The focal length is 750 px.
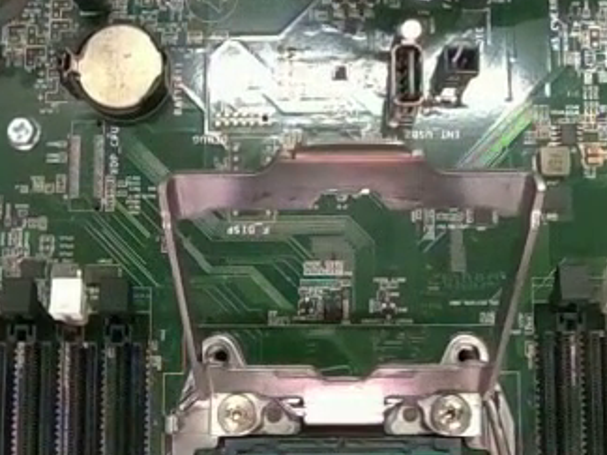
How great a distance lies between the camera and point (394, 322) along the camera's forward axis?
167 millimetres

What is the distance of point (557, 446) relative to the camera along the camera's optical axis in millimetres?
161

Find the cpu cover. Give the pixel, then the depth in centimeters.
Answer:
[345,175], 17.2 centimeters

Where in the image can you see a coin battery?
(117, 66)

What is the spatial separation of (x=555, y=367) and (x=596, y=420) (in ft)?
0.047

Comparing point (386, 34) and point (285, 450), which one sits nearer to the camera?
point (285, 450)

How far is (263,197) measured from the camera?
0.564 ft

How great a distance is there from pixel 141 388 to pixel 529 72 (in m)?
0.115

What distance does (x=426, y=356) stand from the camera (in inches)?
6.54

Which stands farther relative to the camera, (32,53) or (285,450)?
(32,53)

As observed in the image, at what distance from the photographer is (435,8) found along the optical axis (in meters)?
0.179

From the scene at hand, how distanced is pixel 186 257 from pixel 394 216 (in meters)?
0.049

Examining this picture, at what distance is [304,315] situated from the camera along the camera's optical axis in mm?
168

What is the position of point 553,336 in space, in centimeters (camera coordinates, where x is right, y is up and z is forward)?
(5.6, -2.4, 16.4)

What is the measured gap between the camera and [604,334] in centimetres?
16.2

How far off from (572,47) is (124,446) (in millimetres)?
138

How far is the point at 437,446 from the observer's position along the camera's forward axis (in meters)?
0.157

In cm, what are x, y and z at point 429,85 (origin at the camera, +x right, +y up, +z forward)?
(3.0, 3.3, 17.6)
